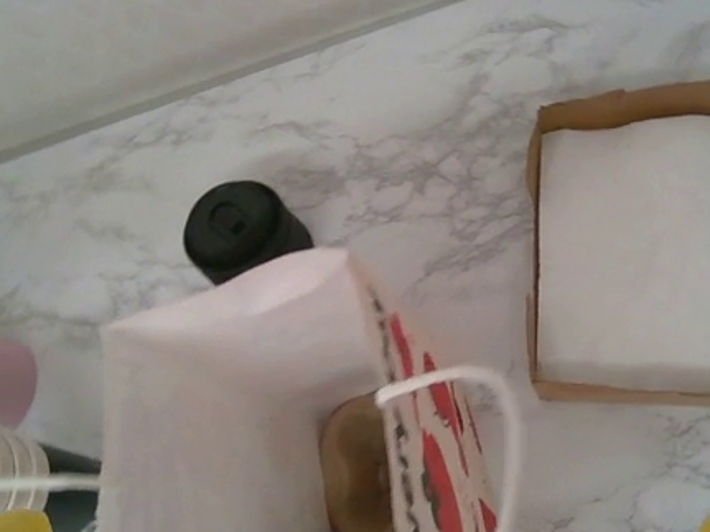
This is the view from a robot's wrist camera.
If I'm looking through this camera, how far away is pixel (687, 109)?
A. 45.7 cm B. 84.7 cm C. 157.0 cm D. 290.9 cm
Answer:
A.
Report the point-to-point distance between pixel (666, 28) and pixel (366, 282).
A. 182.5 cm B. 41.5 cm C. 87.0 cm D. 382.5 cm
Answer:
B.
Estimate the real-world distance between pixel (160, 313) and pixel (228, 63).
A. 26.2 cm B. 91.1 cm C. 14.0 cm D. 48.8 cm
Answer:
D.
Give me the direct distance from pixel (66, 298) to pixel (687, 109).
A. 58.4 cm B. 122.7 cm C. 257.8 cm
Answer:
A.
